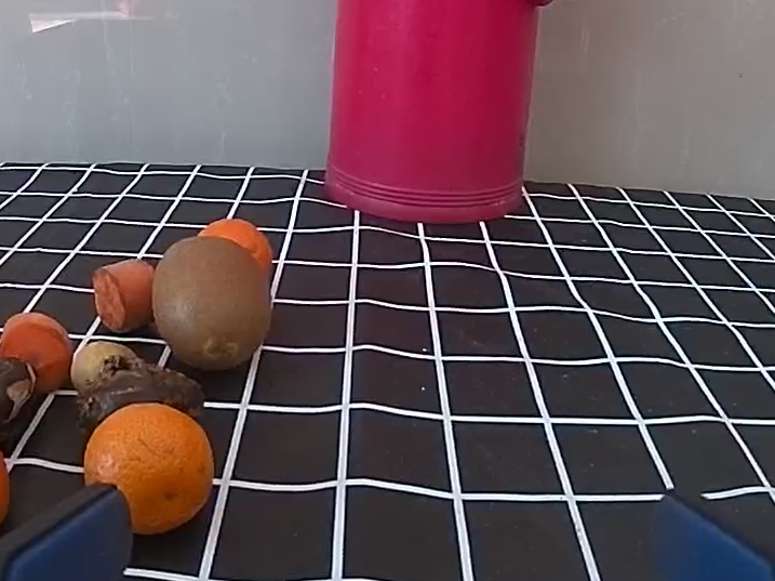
The true width of the kiwi seen at [212, 293] is five centimetres.
